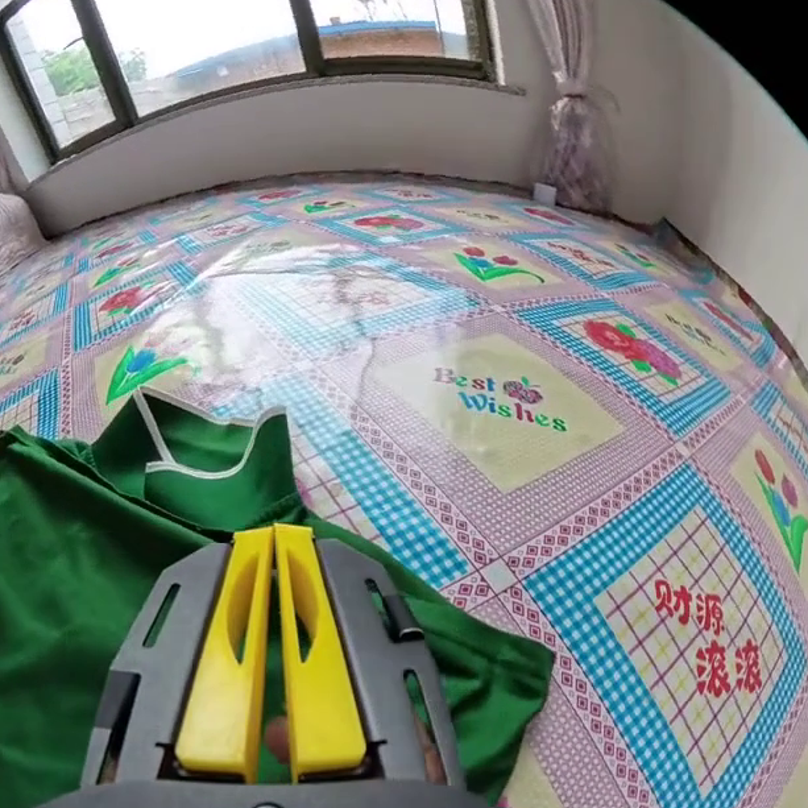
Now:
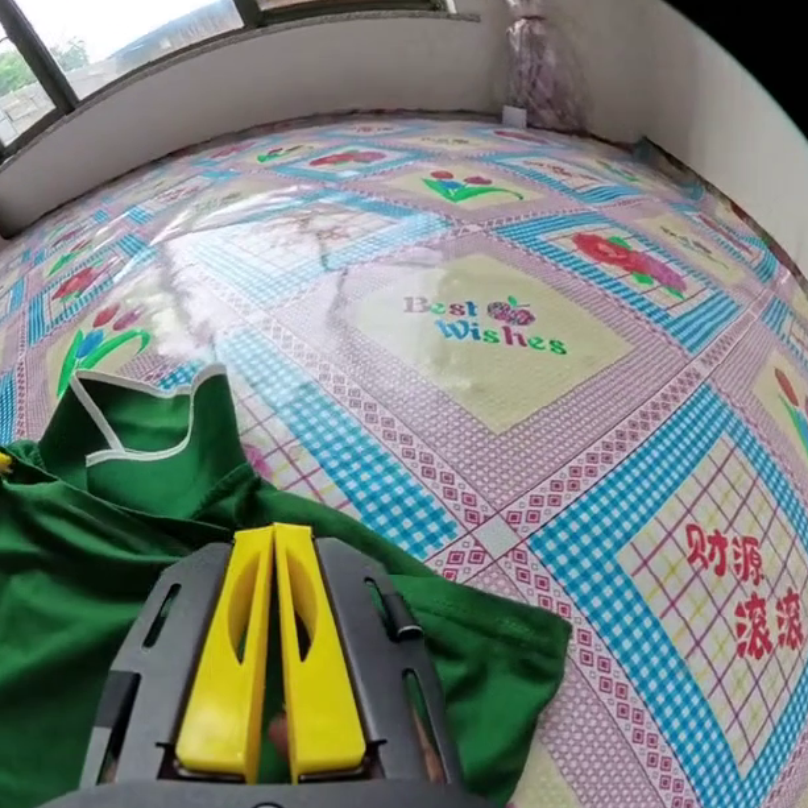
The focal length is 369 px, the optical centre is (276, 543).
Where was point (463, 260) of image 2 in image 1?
[486, 339]
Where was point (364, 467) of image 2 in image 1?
[394, 508]
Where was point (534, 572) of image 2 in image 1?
[527, 607]
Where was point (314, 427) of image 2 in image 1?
[353, 470]
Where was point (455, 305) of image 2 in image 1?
[477, 379]
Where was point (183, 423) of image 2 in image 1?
[237, 450]
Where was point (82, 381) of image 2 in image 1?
[144, 395]
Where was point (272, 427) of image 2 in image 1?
[316, 465]
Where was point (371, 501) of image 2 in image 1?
[398, 537]
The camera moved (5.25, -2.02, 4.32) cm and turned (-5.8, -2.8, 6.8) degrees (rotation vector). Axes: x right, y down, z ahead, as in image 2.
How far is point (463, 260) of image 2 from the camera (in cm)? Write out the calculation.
Match in image 1: (486, 339)
Lens distortion: too large to triangulate
Depth by eye ~ 35.8 cm
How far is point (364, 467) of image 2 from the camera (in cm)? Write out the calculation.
Match in image 1: (394, 508)
Lens distortion: small
Without the rotation = (394, 508) rotated by (5.8, 2.8, -6.8) degrees = (409, 454)
Disparity in x = 409 - 364 = 45 px
Pixels from centre = 409 - 276 = 133 px
Depth = (focal length * move right - pixels from centre * move ahead) / disparity = (369 * 5.25 - 133 * 4.32) / 45 = (1937.25 - 574.56) / 45 = 1362.69 / 45 = 30.3 cm
